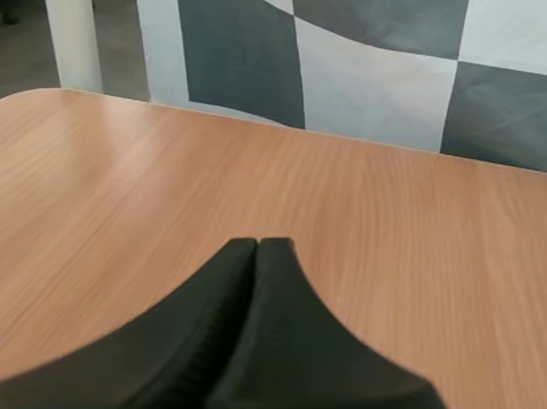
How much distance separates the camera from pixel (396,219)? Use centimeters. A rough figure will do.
36 centimeters
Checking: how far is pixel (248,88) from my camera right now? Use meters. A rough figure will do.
0.50 meters
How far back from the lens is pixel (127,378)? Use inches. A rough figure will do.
3 inches
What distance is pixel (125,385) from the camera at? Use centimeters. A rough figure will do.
7 centimeters
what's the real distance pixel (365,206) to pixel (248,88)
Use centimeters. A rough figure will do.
19 centimeters
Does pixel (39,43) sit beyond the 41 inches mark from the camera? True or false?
True
